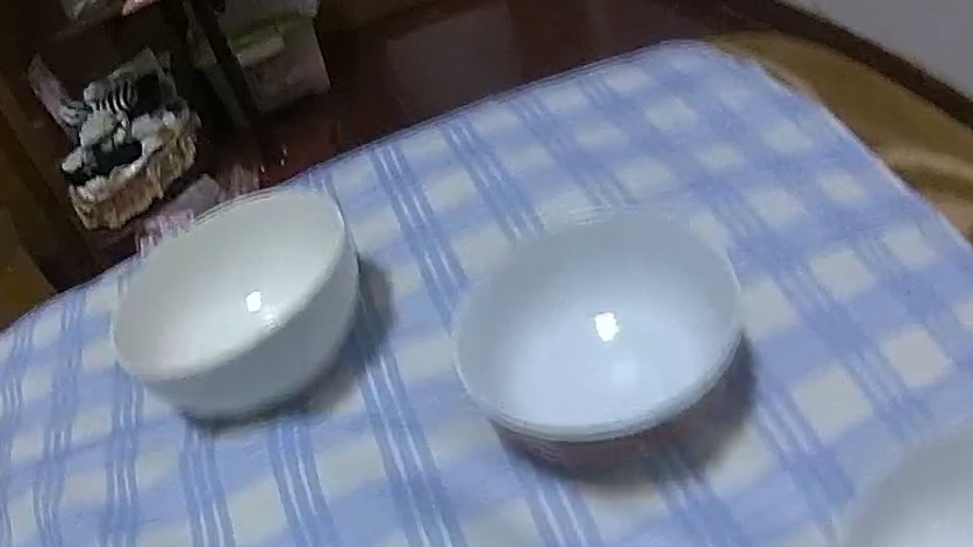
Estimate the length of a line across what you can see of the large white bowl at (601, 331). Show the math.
Physical size ≈ 11.3 cm
Opposite edges: (458, 372), (738, 288)
Apparent size = √((738 - 458)² + (372 - 288)²) = 292 px
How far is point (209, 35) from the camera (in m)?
1.18
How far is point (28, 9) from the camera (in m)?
1.16
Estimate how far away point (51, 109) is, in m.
1.25
